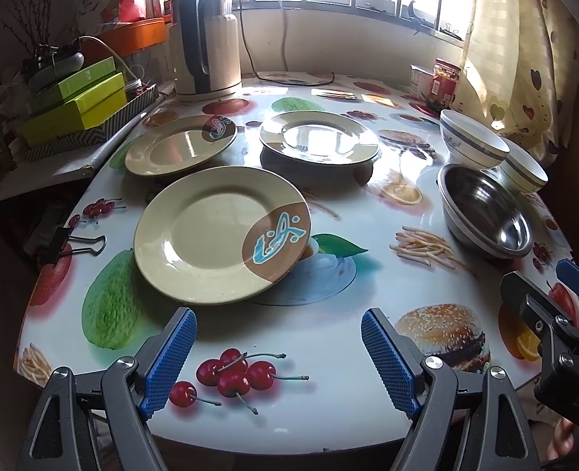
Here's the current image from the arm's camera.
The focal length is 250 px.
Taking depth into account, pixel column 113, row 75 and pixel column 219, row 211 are 47 centimetres apart.
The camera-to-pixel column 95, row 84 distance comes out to 31 centimetres.
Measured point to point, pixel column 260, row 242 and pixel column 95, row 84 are 49 centimetres apart.
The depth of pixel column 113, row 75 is 35 centimetres.
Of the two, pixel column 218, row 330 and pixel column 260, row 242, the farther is pixel column 260, row 242.
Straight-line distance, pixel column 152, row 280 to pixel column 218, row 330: 6 centimetres.
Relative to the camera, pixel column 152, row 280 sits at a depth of 16 centimetres.
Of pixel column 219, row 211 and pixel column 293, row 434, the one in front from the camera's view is pixel column 293, row 434.
